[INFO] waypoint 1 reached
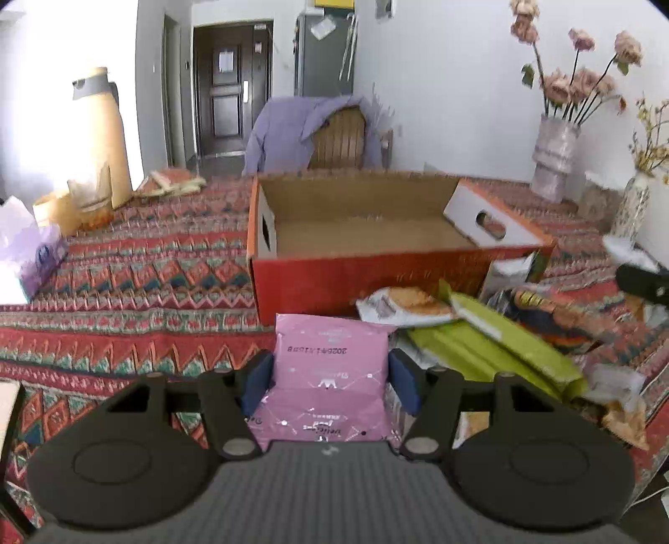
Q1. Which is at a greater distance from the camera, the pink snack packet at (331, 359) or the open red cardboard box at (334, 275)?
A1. the open red cardboard box

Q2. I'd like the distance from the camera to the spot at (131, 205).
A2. 52 centimeters

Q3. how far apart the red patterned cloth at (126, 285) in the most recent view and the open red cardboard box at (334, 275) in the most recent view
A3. 25 centimeters

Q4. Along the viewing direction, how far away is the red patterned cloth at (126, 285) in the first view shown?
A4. 31 centimeters

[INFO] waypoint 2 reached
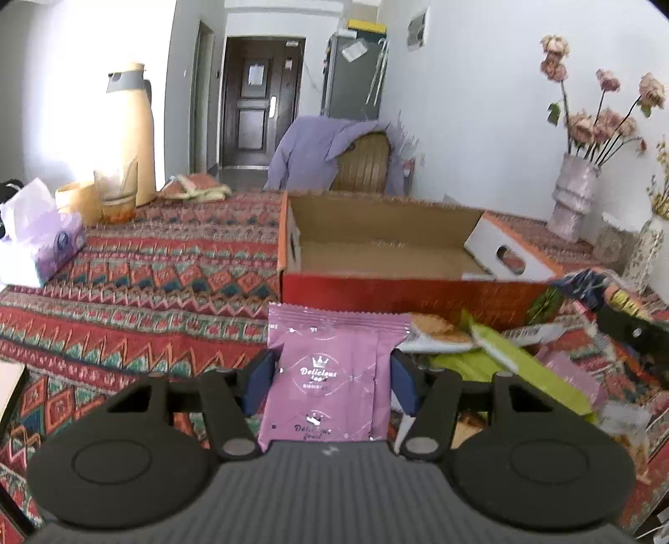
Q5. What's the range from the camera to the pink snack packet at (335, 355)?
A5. 14 centimeters

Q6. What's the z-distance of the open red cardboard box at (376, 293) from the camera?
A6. 25 centimeters

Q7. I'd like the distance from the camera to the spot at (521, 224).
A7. 73 centimeters

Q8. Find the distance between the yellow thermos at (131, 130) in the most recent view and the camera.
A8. 47 centimeters

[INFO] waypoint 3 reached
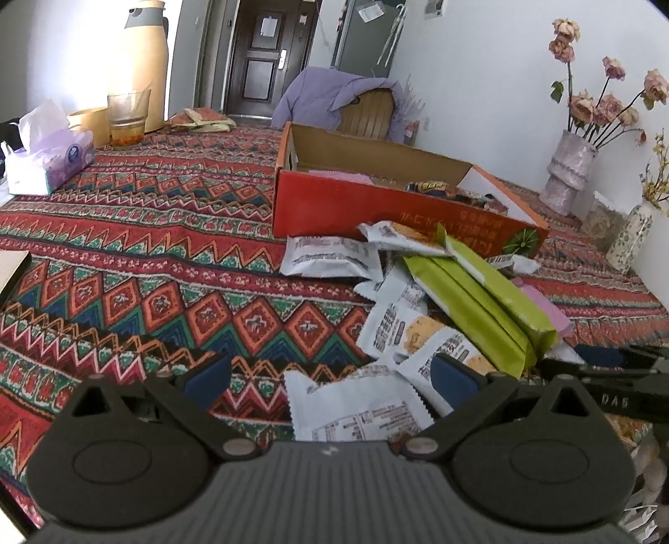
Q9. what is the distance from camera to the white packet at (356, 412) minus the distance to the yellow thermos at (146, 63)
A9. -30 centimeters

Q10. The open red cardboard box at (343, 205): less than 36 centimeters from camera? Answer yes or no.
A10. yes

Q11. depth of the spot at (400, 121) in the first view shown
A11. 186 centimeters

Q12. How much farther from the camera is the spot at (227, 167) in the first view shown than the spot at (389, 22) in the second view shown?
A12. 126 centimeters

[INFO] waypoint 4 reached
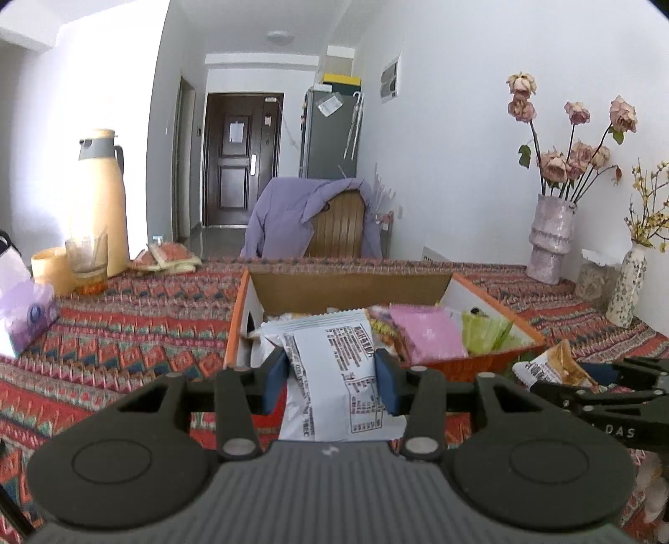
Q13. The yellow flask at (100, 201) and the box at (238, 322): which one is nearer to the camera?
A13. the box

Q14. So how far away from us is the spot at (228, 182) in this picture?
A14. 445 centimeters

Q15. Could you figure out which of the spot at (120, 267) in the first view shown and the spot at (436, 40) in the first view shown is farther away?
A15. the spot at (436, 40) in the first view shown

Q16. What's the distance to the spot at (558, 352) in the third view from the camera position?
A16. 22 centimeters

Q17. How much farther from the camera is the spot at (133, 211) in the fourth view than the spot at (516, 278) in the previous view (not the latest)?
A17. 203 centimeters

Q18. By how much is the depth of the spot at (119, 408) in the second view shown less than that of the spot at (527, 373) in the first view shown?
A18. 12 centimeters

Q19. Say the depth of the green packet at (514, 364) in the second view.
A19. 21 centimeters

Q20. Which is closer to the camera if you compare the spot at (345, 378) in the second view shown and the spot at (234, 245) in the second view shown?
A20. the spot at (345, 378) in the second view shown

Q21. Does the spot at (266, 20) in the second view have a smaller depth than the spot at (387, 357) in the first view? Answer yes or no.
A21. no

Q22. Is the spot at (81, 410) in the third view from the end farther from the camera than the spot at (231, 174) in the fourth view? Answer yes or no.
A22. no

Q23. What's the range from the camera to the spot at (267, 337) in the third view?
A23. 20 centimeters

